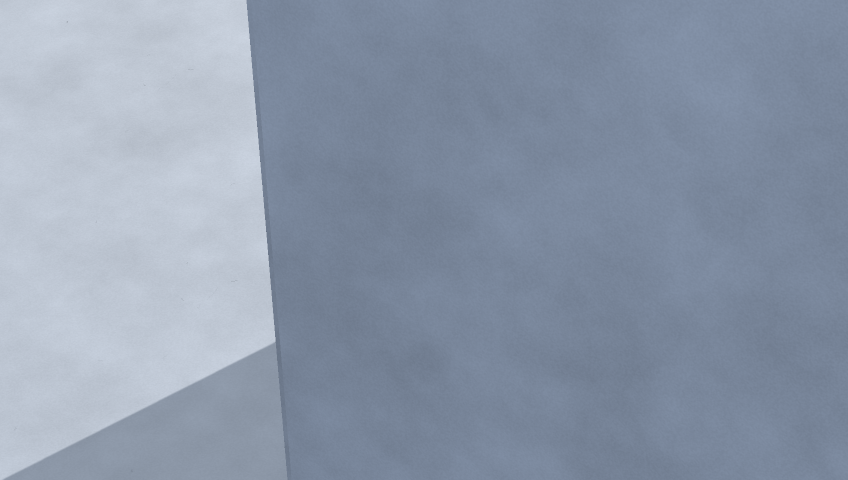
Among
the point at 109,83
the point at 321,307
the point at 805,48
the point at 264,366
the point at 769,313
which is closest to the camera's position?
the point at 805,48

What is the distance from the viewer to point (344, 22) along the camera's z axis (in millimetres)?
823

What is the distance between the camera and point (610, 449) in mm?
869

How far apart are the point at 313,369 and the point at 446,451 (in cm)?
5.4

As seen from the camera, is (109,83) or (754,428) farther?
(109,83)

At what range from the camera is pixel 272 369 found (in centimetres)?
108.7

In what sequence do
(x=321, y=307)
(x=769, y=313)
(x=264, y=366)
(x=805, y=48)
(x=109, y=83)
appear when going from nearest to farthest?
(x=805, y=48)
(x=769, y=313)
(x=321, y=307)
(x=264, y=366)
(x=109, y=83)

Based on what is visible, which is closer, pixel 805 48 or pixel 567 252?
pixel 805 48

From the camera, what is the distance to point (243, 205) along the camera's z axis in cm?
117.5

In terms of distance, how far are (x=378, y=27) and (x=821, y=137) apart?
144 millimetres

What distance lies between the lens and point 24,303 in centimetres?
112.5

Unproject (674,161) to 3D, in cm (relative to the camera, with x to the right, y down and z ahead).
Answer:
(7.3, -2.3, 78.8)

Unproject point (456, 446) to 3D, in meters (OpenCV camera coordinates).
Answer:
(0.011, 0.069, 0.906)

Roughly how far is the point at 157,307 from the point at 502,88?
35.0 centimetres

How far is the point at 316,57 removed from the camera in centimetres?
83.8

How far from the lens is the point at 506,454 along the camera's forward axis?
0.90m

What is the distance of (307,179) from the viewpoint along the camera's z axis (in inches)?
34.26

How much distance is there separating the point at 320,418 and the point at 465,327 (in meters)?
0.09

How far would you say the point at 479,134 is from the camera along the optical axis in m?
0.82

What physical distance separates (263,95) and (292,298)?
0.08 metres

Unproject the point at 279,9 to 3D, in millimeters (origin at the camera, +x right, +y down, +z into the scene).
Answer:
(-45, -71, 834)

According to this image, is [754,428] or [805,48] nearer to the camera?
[805,48]

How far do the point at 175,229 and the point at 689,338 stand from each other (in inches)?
15.29
